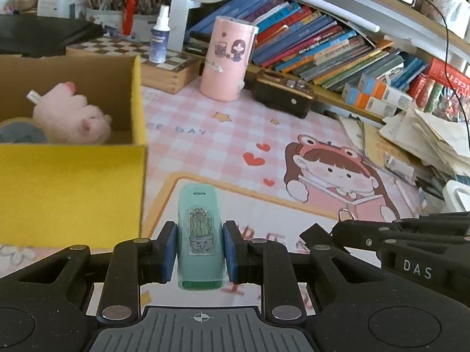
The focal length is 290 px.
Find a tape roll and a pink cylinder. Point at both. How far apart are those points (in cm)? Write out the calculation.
Tape roll: pixel (15, 136), depth: about 26.4 cm
Pink cylinder: pixel (228, 59), depth: about 52.6 cm
Difference across the image: about 29.6 cm
Depth difference = 52.6 - 26.4 = 26.2 cm
Distance = sqrt(difference across the image^2 + depth difference^2) = sqrt(29.6^2 + 26.2^2) = 39.5 cm
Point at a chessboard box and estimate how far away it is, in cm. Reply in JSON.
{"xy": [170, 76], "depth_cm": 54.3}
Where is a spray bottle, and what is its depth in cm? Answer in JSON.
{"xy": [160, 35], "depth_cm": 52.1}
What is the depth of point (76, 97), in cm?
32.4
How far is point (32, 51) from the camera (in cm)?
56.1
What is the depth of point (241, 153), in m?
0.43
